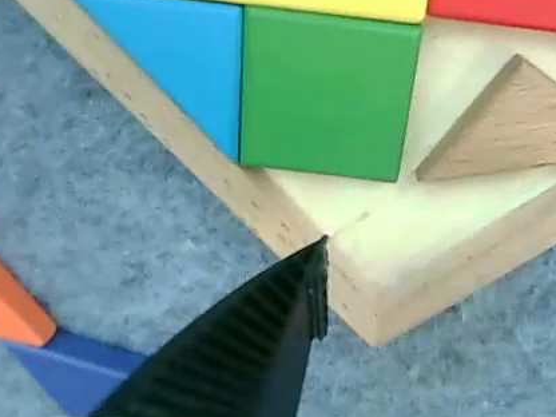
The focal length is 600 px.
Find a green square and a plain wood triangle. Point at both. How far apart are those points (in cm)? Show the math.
Green square: at (329, 94), depth ~ 12.5 cm
Plain wood triangle: at (528, 122), depth ~ 12.7 cm
Difference in the image plane ~ 4.2 cm
Depth difference = 12.7 - 12.5 = 0.2 cm
Distance = sqrt(difference in the image plane**2 + depth difference**2) = sqrt(4.2**2 + 0.2**2) = 4.2 cm
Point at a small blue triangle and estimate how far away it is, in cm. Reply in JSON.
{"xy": [177, 58], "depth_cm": 12.3}
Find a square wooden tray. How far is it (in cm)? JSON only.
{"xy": [544, 231], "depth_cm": 13.8}
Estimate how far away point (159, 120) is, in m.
0.131
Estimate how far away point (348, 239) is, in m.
0.150
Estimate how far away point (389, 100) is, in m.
0.124
